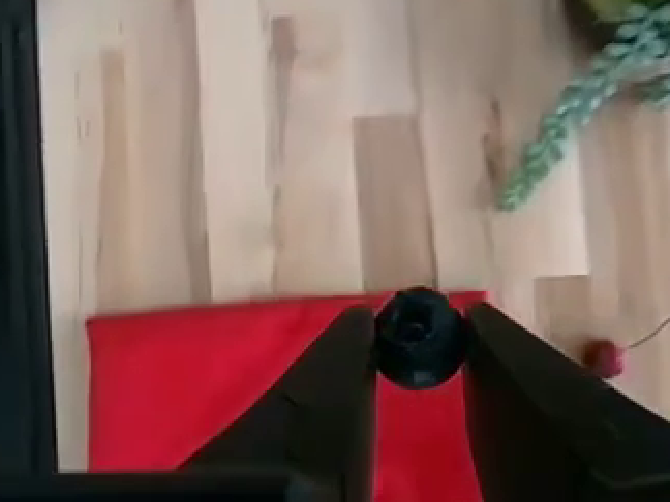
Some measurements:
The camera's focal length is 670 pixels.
Measured from the camera, the surface at (261, 164) is 39.4 centimetres away.
The picture puts the surface at (586, 27) at a depth of 38.7 centimetres.
The picture puts the surface at (631, 391) at a depth of 38.5 centimetres.
Measured from the camera, the closer of the surface at (513, 478) and the surface at (346, 100) is the surface at (513, 478).
The depth of the surface at (282, 296) is 39.3 centimetres.
